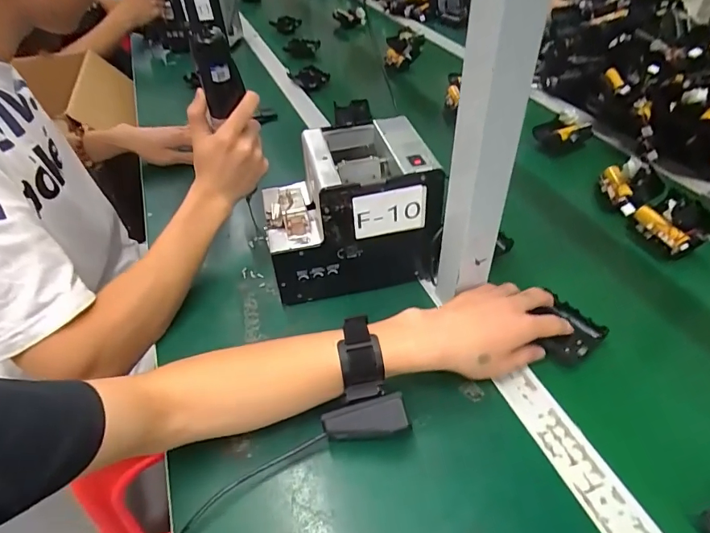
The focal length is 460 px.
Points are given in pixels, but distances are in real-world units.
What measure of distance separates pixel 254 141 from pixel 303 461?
0.363m

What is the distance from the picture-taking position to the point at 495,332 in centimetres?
39.7

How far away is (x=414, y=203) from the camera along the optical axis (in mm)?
456

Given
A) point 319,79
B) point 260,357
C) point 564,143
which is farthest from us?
point 319,79

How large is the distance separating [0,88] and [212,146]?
0.690ft

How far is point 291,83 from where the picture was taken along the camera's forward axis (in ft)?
3.324

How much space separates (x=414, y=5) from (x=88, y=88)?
2.893ft

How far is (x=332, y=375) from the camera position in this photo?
0.380 metres

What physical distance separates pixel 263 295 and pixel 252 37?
0.970 metres

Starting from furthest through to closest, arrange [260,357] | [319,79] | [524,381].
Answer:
1. [319,79]
2. [524,381]
3. [260,357]

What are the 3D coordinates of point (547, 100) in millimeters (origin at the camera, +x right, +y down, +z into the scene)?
(384, -331, 914)

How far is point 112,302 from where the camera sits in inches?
17.83

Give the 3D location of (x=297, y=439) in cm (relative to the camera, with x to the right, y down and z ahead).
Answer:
(-4.9, 14.8, 39.3)

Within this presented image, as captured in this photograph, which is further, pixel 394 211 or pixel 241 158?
pixel 241 158

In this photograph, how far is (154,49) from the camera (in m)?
1.225

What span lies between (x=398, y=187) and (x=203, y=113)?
246mm

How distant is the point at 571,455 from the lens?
38.2 centimetres

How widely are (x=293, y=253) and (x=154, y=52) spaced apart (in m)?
1.047

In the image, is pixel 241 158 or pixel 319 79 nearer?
pixel 241 158

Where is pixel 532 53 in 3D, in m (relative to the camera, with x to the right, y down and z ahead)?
(0.125, -0.150, 0.323)

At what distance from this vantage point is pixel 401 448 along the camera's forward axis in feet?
1.289

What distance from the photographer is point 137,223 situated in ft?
2.550

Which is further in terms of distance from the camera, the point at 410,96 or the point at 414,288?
the point at 410,96
